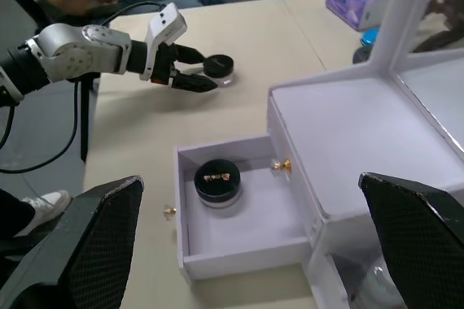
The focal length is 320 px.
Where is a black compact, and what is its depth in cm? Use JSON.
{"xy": [217, 179], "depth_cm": 35.0}
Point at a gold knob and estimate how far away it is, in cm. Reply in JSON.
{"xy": [282, 166], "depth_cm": 30.2}
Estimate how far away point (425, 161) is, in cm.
25.9
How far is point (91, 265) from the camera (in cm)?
6.5
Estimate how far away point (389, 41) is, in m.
0.305
